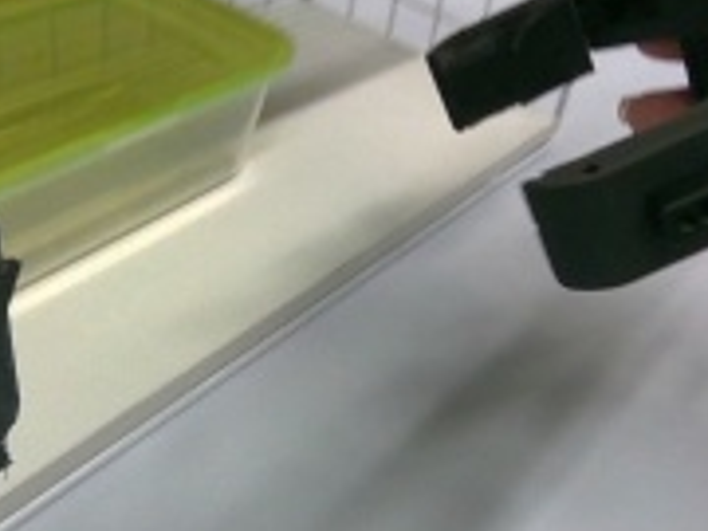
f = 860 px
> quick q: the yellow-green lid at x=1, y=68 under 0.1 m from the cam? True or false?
False
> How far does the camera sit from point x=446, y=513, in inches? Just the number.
9.1
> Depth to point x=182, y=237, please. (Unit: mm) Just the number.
283
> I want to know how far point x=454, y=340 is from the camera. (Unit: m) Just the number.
0.284
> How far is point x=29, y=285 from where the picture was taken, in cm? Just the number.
25.5
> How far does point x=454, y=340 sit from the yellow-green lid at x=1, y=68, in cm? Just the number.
18.9
